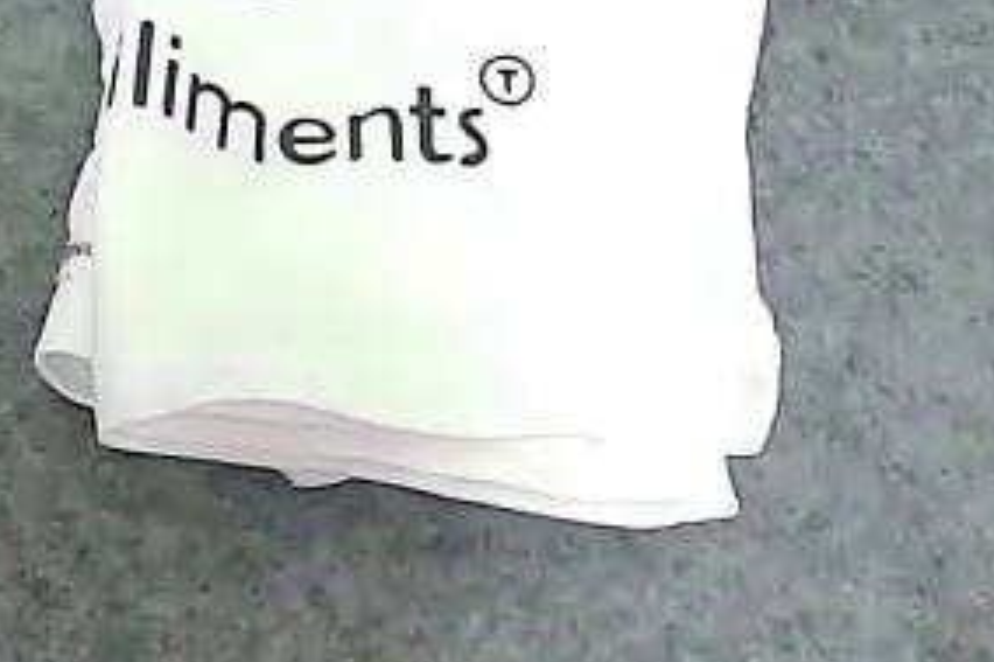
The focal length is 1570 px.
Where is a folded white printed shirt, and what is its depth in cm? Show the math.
Pixel: (456, 190)
Edges: (99, 76), (747, 167)
Size in pixels = sqrt((747 - 99)**2 + (167 - 76)**2) = 654 px
Actual size ~ 14.1 cm
Distance = focal length * actual size / size in pixels = 1570 * 14.1 / 654 = 33.8 cm
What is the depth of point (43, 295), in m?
0.311
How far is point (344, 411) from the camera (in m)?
0.292
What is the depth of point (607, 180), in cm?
34.0
